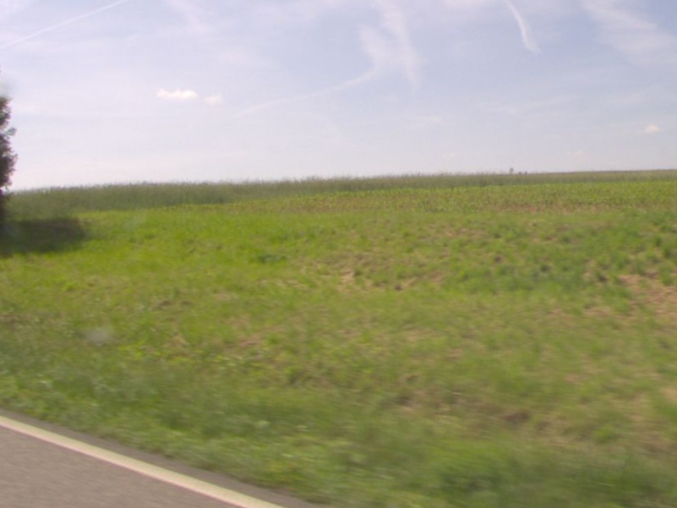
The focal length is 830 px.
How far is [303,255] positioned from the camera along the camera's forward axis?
57.4 feet

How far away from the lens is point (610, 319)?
1010 cm

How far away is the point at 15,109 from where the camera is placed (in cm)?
2181

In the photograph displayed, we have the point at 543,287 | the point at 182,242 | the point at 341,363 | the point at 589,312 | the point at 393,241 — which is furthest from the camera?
the point at 182,242

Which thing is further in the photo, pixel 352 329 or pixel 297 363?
pixel 352 329

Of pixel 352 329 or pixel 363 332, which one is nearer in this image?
pixel 363 332

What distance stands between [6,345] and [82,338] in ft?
3.75

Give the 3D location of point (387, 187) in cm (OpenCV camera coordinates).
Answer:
(299, -380, 4943)

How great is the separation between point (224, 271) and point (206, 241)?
173 inches

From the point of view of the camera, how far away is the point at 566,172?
54.9m

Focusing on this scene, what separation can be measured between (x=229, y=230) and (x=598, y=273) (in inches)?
384

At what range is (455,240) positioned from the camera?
17159 mm

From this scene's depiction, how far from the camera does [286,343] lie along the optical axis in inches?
371

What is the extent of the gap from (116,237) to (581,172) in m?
41.9

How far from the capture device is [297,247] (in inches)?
715

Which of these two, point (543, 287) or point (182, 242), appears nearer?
point (543, 287)

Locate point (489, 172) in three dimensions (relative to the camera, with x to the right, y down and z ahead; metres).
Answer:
(9.86, -5.13, 53.29)

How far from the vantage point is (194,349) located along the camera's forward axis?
987 centimetres

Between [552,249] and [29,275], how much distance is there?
374 inches

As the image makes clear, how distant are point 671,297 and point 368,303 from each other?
15.7ft

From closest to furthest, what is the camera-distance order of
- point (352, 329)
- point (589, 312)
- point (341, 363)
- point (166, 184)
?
point (341, 363), point (352, 329), point (589, 312), point (166, 184)

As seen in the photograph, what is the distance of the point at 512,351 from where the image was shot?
8.22 m

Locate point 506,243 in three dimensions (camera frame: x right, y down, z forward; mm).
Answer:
(3432, -201, 16695)
